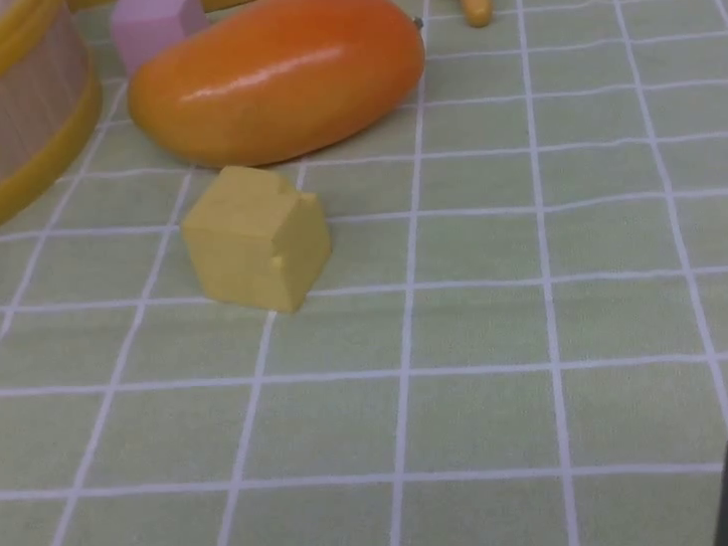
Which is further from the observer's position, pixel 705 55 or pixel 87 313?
pixel 705 55

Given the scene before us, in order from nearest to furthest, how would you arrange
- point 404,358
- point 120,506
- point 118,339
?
point 120,506
point 404,358
point 118,339

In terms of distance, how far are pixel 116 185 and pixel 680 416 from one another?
24.0 cm

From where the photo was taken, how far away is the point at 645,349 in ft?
0.904

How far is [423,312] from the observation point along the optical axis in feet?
0.991

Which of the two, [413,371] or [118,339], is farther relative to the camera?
[118,339]

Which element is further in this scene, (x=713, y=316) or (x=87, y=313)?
(x=87, y=313)

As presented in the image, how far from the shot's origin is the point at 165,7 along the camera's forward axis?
414mm

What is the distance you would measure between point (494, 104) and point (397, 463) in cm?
18.3

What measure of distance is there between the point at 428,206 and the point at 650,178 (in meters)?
0.083

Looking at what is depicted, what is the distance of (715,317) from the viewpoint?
281mm

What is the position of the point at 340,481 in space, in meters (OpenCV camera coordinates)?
(-0.007, 0.059, 0.258)

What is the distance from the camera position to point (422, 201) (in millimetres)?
345

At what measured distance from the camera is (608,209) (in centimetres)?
32.5

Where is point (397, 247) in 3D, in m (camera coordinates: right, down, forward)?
(0.012, -0.009, 0.327)

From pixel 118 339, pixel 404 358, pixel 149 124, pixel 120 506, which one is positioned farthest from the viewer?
pixel 149 124

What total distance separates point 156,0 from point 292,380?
215mm

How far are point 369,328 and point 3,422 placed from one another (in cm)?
11.8

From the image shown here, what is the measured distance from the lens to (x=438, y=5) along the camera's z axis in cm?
45.5

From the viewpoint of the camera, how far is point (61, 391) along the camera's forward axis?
0.987ft

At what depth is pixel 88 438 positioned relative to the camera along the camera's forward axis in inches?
11.20

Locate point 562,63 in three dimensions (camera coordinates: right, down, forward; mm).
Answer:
(88, -93, 399)

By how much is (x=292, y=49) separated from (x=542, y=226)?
0.382 feet
